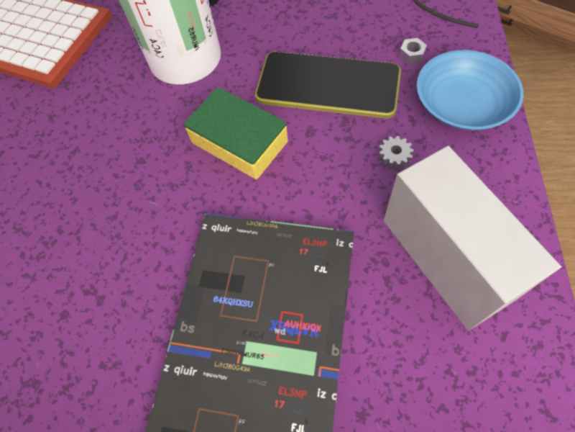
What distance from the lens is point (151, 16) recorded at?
44.2 cm

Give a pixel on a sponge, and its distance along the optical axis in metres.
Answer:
(237,132), 0.447 metres

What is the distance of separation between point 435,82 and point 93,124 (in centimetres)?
38.4

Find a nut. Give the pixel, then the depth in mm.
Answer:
[412,47], 520 mm

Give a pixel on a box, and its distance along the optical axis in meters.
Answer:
[464,237], 0.325 meters

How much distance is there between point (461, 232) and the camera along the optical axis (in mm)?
327

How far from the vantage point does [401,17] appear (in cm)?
55.0

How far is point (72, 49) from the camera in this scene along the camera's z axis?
0.542m

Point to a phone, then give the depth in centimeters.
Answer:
(329,84), 49.9 centimeters

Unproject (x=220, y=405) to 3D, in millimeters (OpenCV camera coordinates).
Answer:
(-53, 150, 356)

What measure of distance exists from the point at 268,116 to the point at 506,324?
290mm

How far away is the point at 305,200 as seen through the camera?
445mm

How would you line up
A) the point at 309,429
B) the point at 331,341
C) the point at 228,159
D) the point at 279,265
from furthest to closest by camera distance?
the point at 228,159
the point at 279,265
the point at 331,341
the point at 309,429

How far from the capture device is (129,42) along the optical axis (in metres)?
0.561

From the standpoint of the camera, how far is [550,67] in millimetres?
1645

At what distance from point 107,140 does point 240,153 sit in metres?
0.166

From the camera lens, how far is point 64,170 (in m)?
0.480

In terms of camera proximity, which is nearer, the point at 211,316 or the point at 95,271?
the point at 211,316

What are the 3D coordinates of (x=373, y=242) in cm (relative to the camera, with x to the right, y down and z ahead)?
(8.0, 2.5, 42.0)

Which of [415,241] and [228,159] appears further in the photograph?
[228,159]

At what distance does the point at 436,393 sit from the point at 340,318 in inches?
3.74
